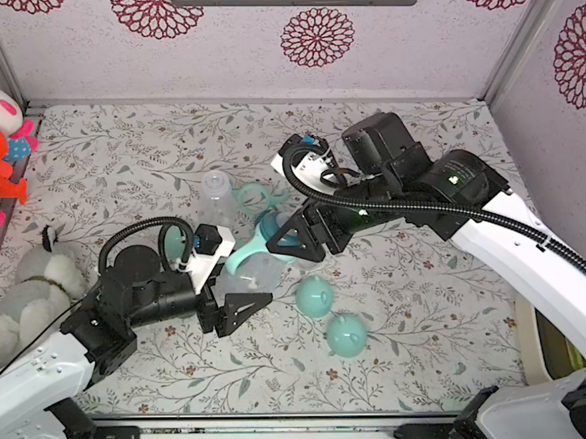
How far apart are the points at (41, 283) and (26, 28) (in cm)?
58.8
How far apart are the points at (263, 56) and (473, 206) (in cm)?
79.4
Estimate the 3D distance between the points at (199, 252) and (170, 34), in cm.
64.0
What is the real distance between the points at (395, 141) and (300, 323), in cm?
48.0
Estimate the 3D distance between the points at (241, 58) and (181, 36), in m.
0.156
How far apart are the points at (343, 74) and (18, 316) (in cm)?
88.7
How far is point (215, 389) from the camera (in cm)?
82.1
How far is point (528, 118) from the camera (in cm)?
116.0
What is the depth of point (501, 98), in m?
1.245
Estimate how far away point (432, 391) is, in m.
0.819
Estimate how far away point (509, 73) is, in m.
1.184
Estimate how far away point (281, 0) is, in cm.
94.0
